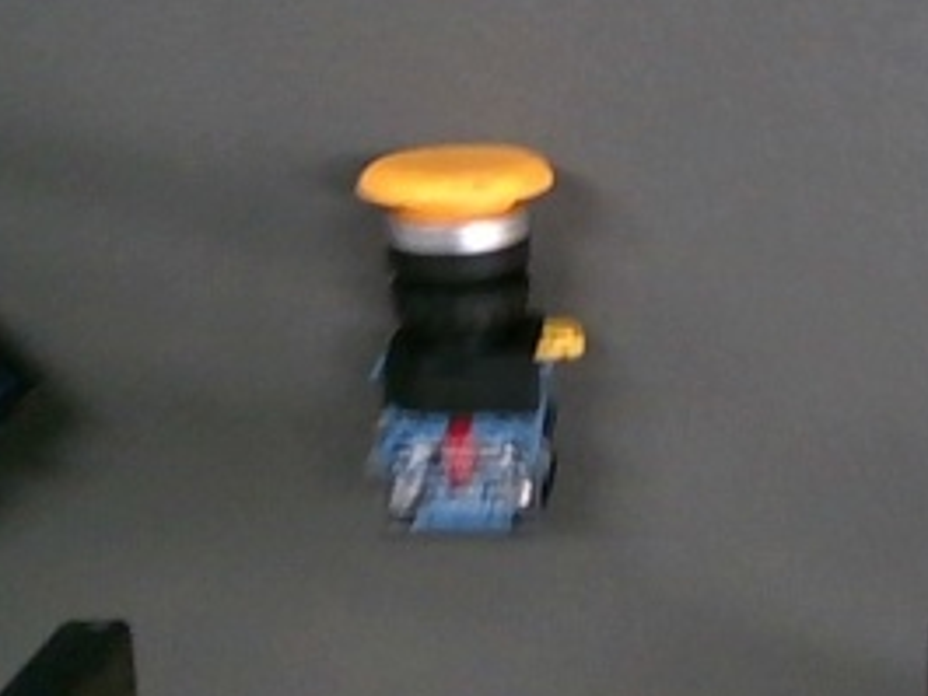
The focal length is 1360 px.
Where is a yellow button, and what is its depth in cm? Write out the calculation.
Position in the image: (439, 183)
Opposite edges: (358, 181), (551, 181)
Size in pixels = 551 − 358 = 193 px
True size ≈ 3.9 cm
Distance from the camera = focal length × true size / size in pixels = 1360 × 3.9 / 193 = 27.5 cm
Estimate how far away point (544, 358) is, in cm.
28.6
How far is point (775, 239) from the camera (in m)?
0.30
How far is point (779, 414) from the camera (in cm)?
30.4
